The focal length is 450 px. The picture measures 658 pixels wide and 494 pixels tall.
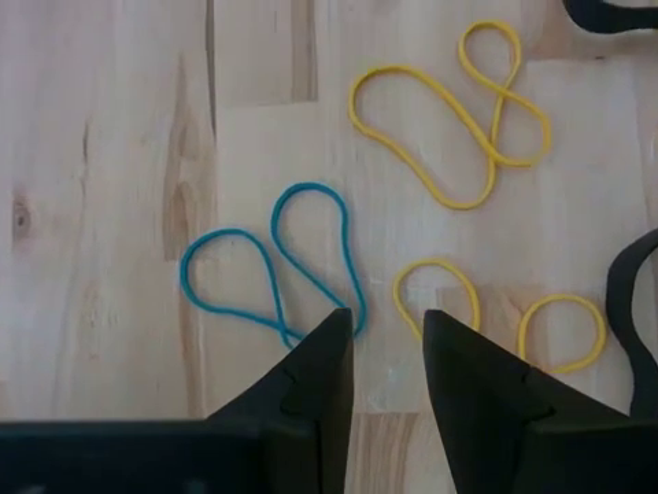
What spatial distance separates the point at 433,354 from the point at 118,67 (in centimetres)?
18.0

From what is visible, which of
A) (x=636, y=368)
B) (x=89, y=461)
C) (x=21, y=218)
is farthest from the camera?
(x=21, y=218)

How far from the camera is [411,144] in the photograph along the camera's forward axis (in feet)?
0.595

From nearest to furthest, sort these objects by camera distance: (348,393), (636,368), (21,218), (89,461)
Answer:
1. (89,461)
2. (348,393)
3. (636,368)
4. (21,218)

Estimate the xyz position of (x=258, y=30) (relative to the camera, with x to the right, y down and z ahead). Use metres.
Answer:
(-0.030, -0.092, 0.190)

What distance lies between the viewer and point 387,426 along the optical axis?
172 millimetres

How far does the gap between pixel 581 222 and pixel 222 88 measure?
0.158 meters

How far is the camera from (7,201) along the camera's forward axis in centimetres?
19.2

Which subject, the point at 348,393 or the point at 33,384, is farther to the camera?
the point at 33,384

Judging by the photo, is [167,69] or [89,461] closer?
[89,461]

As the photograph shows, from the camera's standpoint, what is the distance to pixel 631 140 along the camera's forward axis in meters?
0.175

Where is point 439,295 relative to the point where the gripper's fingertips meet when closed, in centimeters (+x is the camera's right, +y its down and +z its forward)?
(2.9, -0.1, 6.6)

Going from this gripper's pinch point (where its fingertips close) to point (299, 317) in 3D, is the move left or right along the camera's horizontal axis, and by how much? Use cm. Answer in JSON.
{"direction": "left", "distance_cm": 2.7}

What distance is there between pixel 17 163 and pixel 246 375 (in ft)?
0.433

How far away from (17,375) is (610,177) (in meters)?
0.255

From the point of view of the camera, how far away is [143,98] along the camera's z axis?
19.1 cm

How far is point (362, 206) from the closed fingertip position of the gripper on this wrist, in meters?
0.080

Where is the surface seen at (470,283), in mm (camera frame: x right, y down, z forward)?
(57, 14, 174)

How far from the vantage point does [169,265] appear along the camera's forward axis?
7.25 inches

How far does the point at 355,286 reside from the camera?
6.97 inches

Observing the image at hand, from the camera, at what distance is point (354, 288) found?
0.178 m

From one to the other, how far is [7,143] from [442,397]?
205 millimetres

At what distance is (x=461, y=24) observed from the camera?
0.604 ft

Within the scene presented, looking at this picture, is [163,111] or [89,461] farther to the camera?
[163,111]

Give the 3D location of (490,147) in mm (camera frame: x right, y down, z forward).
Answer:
(65, -40, 176)

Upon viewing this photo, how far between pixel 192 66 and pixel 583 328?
0.633 feet

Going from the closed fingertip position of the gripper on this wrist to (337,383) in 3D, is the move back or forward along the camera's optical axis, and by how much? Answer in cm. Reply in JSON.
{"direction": "back", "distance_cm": 3.6}
